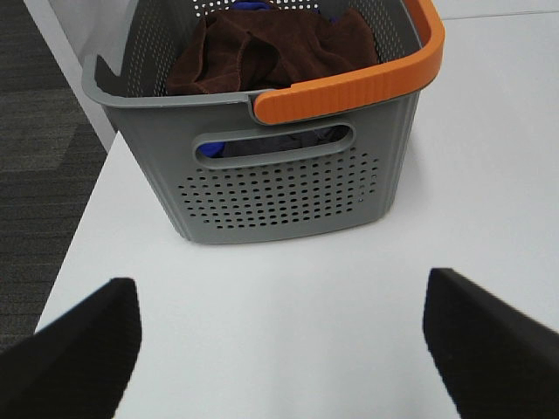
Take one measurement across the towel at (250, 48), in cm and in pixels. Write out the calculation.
Physical span ~ 24.9 cm
Edge pixels: (180, 53), (375, 41)
Apparent span = sqrt((375 - 180)**2 + (53 - 41)**2) = 195 px
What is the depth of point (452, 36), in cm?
64.3
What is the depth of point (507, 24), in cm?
64.8
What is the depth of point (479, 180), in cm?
45.9
